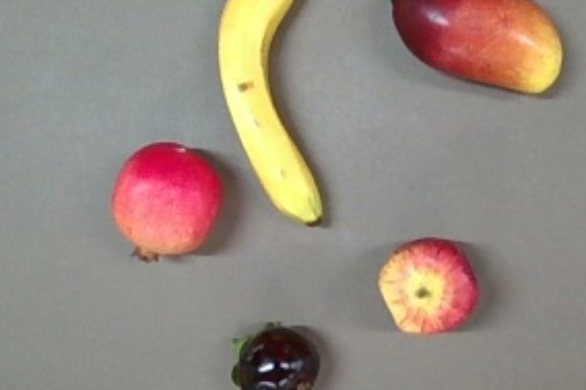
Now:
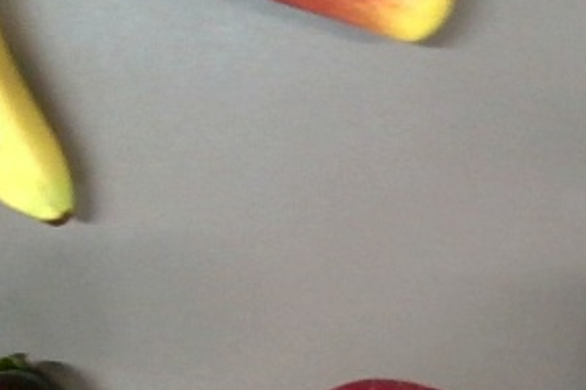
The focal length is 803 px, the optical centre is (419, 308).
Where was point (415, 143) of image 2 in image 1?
[540, 159]
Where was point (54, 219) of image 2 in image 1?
[314, 222]
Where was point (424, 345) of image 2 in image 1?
[553, 294]
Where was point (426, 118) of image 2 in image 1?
[546, 143]
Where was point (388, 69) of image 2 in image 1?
[521, 114]
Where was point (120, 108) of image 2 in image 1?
[351, 153]
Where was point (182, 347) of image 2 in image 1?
[389, 309]
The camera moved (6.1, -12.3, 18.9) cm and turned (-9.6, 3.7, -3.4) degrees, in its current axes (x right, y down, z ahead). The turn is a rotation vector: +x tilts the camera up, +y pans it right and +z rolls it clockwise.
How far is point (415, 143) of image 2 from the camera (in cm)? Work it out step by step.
Match in image 1: (540, 159)
Lens distortion: small
Without the rotation = (540, 159) rotated by (9.6, -3.7, 3.4) degrees = (505, 22)
Parallax in y = 22 - 143 = -121 px
Pixels from centre = 22 - 308 = -286 px
Depth = (focal length · move down - pixels from centre · move ahead) / parallax = (803 · (-12.3) - (-286) · 18.9) / (-121) = (-9876.9 - (-5405.4)) / (-121) = -4471.5 / (-121) = 37.0 cm
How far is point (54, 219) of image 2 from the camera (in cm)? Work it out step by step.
Match in image 1: (314, 222)
Lens distortion: small
Without the rotation = (314, 222) rotated by (9.6, -3.7, 3.4) degrees = (266, 72)
Parallax in x = 266 - 54 = 212 px
Pixels from centre = 266 - 419 = -153 px
Depth = (focal length · move right - pixels from centre · move ahead) / parallax = (803 · 6.1 - (-153) · 18.9) / 212 = (4898.3 - (-2891.7)) / 212 = 7790 / 212 = 36.7 cm
